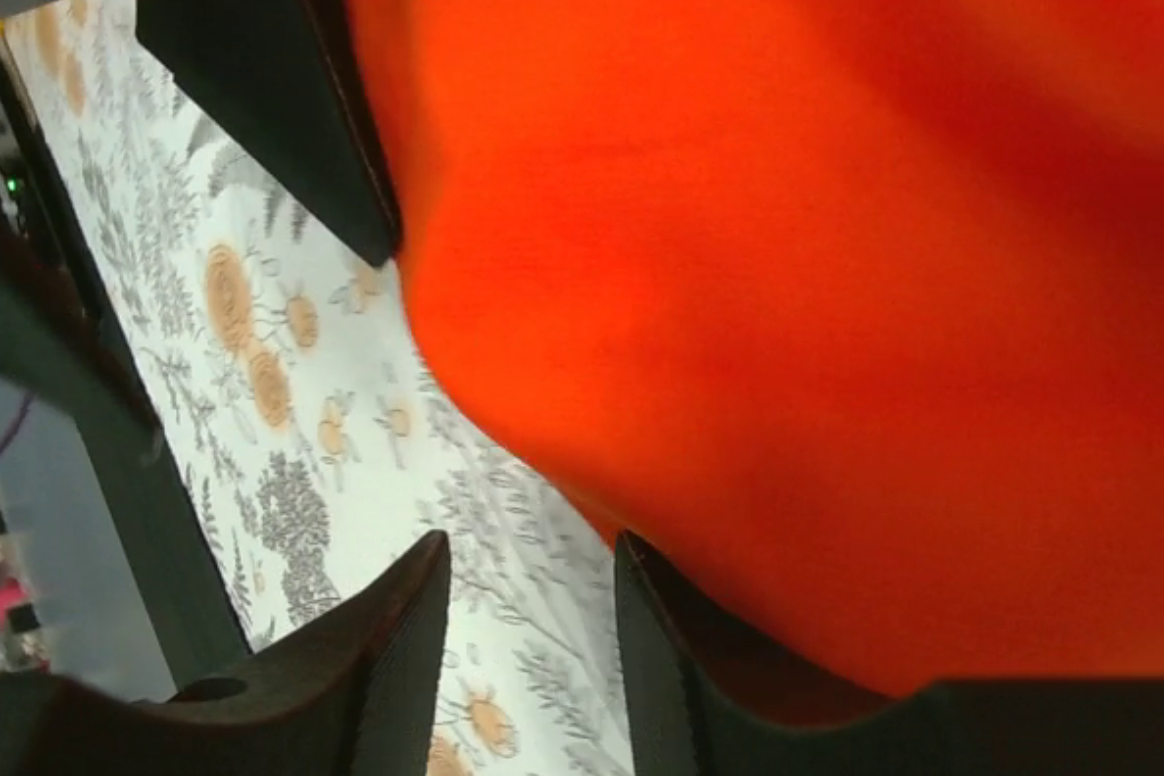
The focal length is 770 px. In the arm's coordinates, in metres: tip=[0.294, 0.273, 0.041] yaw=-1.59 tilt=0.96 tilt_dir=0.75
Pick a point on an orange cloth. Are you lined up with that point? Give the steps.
Orange cloth: at (782, 255)
Going straight down, the gripper lands at: (605, 521)
Offset right in the picture ≈ 0.047 m
Offset up in the picture ≈ 0.055 m
Picture right, in the arm's axes = (cos(yaw), sin(yaw)) = (cos(-1.59), sin(-1.59)) = (-0.019, -1.000)
Picture up, in the arm's axes = (-sin(yaw), cos(yaw)) = (1.000, -0.019)
Move = offset right × picture right + offset up × picture up = 0.047 × (-0.019, -1.000) + 0.055 × (1.000, -0.019) = (0.054, -0.048) m
Goal = tip + move = (0.294, 0.273) + (0.054, -0.048) = (0.348, 0.225) m
Distance to move = √(0.054² + (-0.048)²) = 0.072 m
Lined up (within 0.02 m)? 0.072 ≥ 0.02, so no
